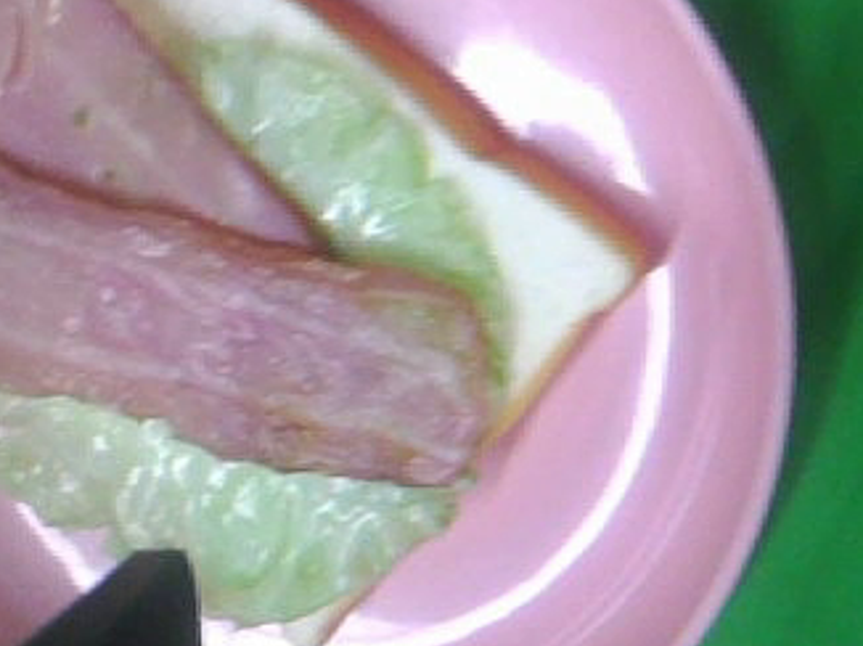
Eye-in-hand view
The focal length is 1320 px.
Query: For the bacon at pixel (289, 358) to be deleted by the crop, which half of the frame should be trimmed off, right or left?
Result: left
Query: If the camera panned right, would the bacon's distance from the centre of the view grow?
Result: yes
